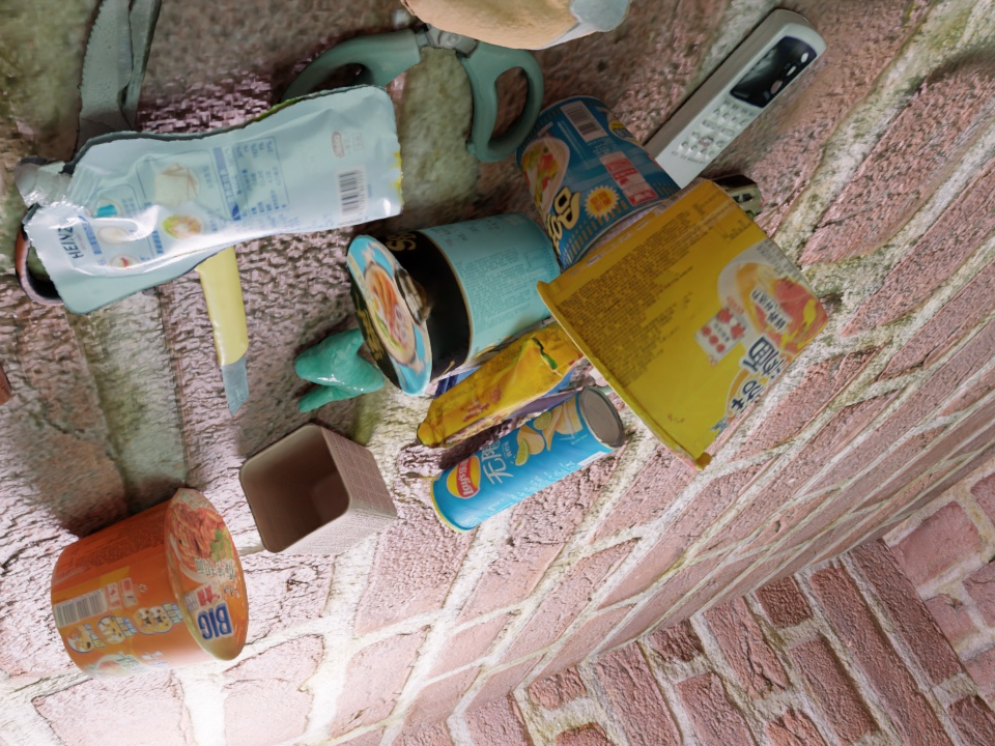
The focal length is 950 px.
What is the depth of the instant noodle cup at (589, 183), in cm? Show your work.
Endpoints: (544, 109), (626, 224)
Real size ≈ 9.0 cm
Size in pixels = √((626 − 544)² + (224 − 109)²) = 141 px
Distance from the camera = focal length × real size / size in pixels = 950 × 9.0 / 141 = 60.6 cm
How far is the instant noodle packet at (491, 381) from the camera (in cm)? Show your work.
Endpoints: (424, 445), (570, 338)
Real size ≈ 13.1 cm
Size in pixels = √((570 − 424)² + (445 − 338)²) = 181 px
Distance from the camera = focal length × real size / size in pixels = 950 × 13.1 / 181 = 68.8 cm
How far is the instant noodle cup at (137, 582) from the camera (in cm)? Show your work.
Endpoints: (50, 585), (246, 584)
Real size ≈ 16.6 cm
Size in pixels = √((246 − 50)² + (585 − 584)²) = 196 px
Distance from the camera = focal length × real size / size in pixels = 950 × 16.6 / 196 = 80.5 cm
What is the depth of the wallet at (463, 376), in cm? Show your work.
Endpoints: (437, 383), (572, 379)
Real size ≈ 11.9 cm
Size in pixels = √((572 − 437)² + (383 − 379)²) = 135 px
Distance from the camera = focal length × real size / size in pixels = 950 × 11.9 / 135 = 83.7 cm
